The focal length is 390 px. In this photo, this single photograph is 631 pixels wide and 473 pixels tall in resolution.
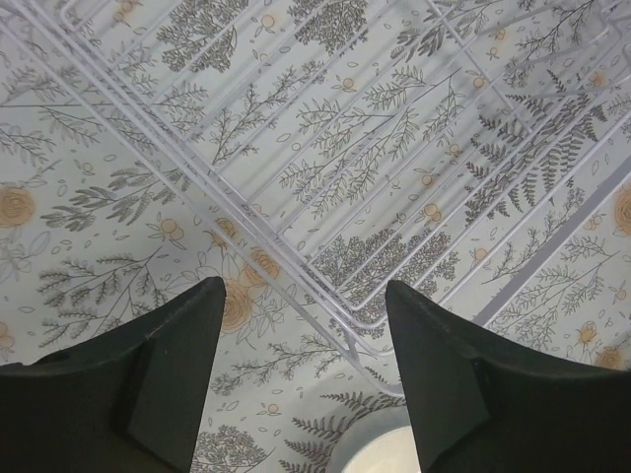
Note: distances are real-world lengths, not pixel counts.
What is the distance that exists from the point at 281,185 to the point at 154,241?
0.101m

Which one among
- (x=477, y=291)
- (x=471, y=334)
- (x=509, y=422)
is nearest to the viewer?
(x=509, y=422)

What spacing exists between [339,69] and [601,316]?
32.1 cm

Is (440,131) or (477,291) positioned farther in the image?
(477,291)

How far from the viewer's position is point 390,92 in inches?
11.65

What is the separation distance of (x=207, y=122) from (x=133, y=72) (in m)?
0.059

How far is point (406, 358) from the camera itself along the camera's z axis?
12.2cm

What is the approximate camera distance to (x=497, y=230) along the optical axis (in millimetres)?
323

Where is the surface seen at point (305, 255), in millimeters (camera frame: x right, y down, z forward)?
(-2, 12, 299)

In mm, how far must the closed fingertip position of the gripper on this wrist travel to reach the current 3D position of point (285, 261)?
148

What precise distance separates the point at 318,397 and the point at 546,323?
8.36 inches

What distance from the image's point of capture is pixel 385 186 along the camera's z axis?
0.300m

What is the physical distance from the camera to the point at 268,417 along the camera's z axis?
0.308 m

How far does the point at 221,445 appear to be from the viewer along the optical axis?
0.304 m

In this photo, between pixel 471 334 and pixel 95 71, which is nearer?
pixel 471 334

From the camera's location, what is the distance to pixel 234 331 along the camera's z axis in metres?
0.296

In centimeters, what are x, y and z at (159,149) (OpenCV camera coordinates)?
(-10.5, -6.4, 27.3)

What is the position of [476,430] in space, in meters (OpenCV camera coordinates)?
(0.032, 0.036, 0.072)

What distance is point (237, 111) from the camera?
0.279 m

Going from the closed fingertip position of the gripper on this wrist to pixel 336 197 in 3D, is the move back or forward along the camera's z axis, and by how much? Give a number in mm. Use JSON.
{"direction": "forward", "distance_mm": 148}

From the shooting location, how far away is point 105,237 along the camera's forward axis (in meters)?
0.274

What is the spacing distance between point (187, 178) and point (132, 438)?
22.7 centimetres

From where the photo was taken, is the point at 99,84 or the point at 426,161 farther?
the point at 426,161

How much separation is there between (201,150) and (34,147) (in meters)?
0.111

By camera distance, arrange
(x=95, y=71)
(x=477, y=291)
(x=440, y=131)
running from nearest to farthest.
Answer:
(x=95, y=71), (x=440, y=131), (x=477, y=291)

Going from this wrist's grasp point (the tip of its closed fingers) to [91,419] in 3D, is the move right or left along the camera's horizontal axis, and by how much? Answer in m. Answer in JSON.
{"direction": "left", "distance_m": 0.033}

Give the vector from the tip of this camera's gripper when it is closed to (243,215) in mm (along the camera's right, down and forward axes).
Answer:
(-47, -36, 138)
